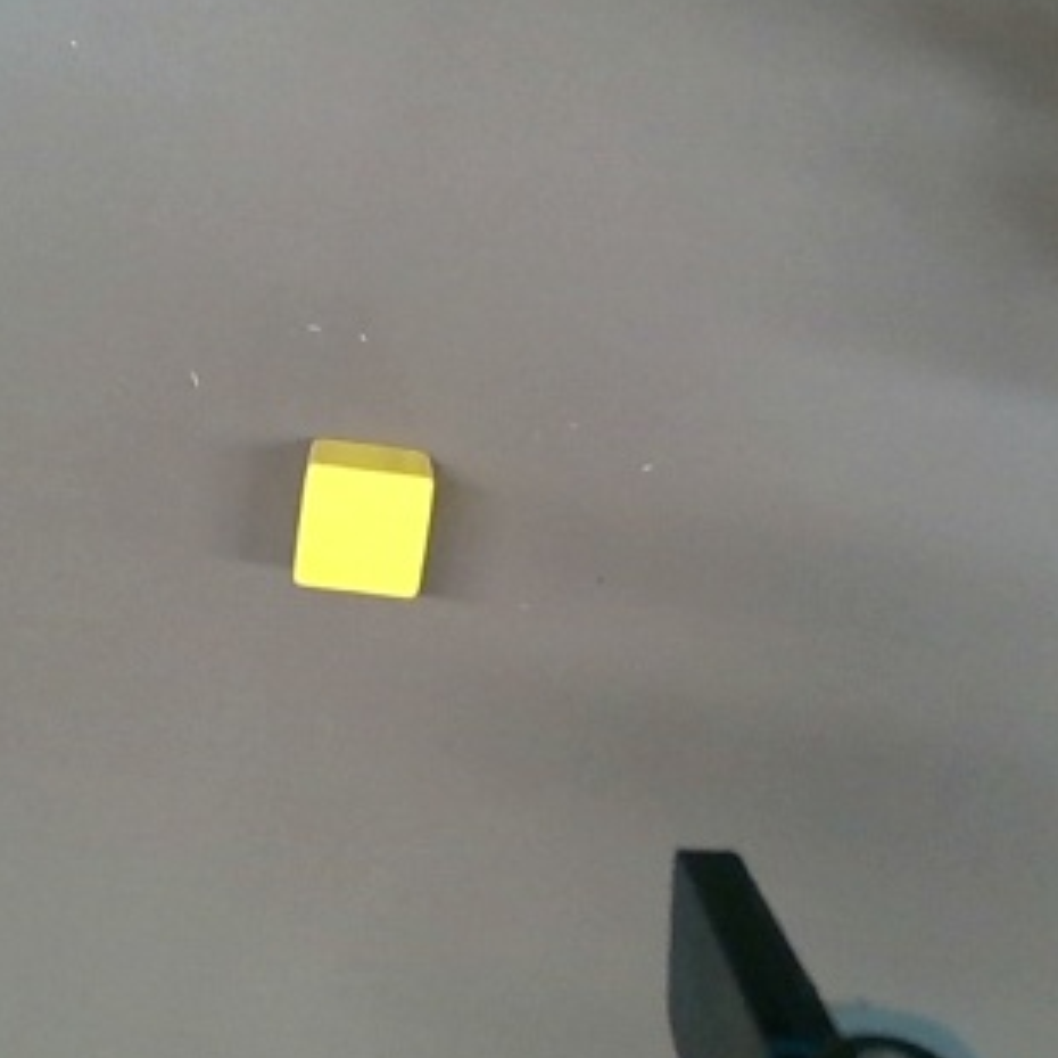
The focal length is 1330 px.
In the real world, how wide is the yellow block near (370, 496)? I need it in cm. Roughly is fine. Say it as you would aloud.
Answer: Five centimetres
